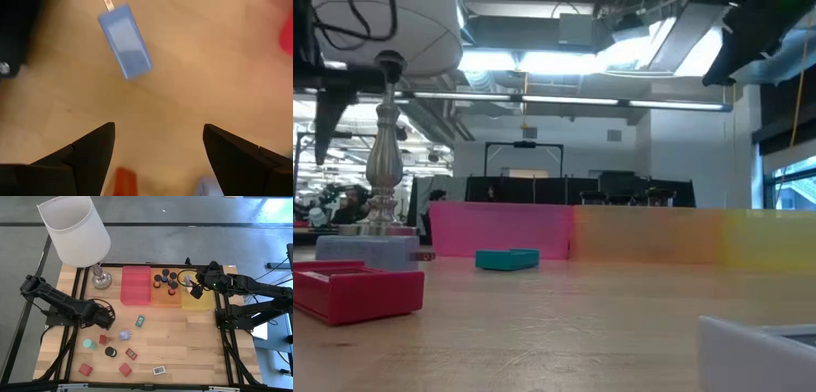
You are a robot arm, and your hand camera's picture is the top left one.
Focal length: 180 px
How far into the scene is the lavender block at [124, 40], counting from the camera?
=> approximately 5.4 inches
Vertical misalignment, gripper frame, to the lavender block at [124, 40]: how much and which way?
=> up by 2.0 inches
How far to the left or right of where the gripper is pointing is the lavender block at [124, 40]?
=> left by 1.0 inches
